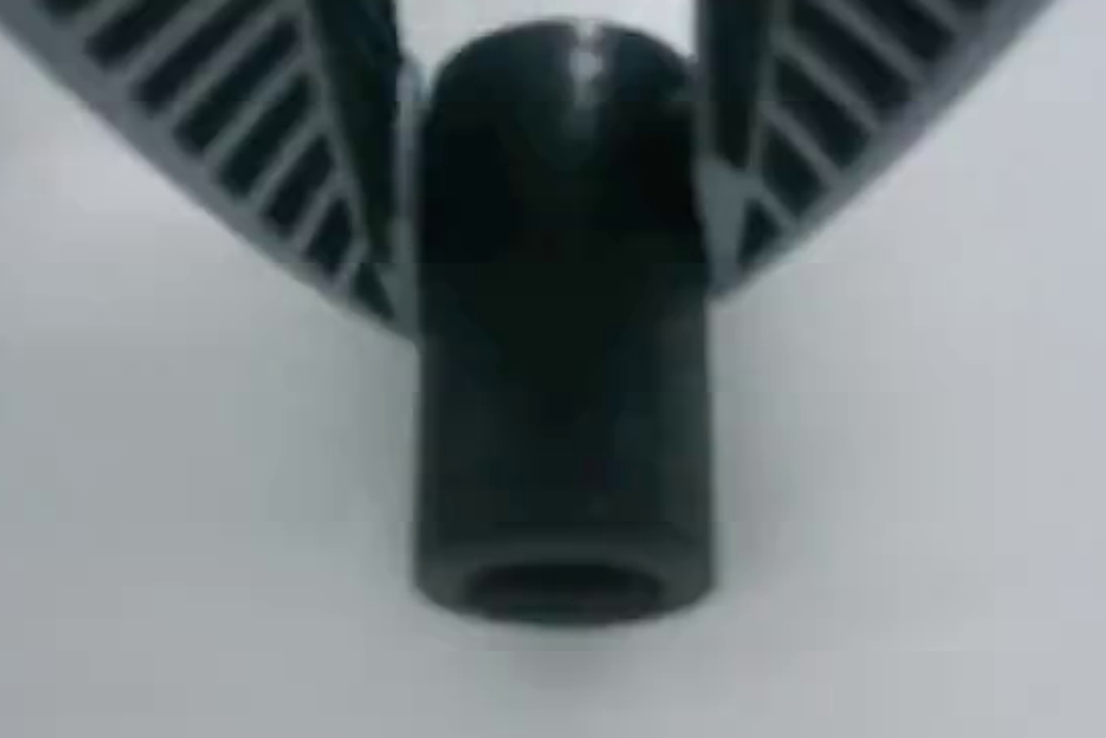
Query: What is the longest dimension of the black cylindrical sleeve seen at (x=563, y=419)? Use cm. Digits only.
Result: 6.1
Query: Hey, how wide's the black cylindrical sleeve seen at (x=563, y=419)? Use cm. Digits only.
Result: 2.8
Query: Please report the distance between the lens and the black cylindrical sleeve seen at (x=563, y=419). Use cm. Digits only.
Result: 8.0
